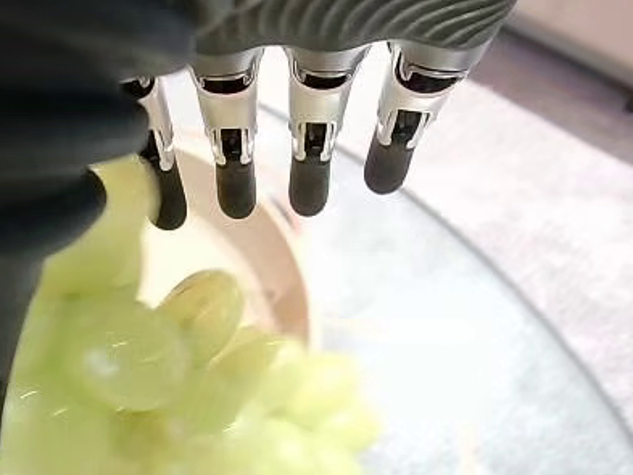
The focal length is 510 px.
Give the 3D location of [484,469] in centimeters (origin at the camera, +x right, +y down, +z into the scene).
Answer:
(19.6, 27.1, 59.1)

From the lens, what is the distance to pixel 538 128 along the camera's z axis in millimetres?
1044

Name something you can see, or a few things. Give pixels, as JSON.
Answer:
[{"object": "plate", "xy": [273, 269]}, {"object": "grapes", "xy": [169, 388]}]

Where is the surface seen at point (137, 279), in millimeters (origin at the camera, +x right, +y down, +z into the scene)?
(-55, 12, 152)

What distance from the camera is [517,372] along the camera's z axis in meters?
0.69

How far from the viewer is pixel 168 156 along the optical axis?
14.0 centimetres

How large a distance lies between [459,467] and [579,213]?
52.5 cm

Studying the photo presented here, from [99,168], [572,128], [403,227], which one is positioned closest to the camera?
[99,168]

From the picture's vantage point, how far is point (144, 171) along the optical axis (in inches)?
5.37

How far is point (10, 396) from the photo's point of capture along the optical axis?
0.12 m

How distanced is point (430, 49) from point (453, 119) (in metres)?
0.94

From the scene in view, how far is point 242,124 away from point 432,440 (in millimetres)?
550

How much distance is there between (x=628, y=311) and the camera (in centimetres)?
81.2

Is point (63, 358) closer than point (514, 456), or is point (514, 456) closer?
point (63, 358)

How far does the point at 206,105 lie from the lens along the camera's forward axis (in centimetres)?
14.2

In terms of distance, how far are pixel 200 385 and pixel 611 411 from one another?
0.71 m

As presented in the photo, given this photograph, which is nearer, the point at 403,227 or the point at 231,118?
the point at 231,118

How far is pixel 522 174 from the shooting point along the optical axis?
95.3cm
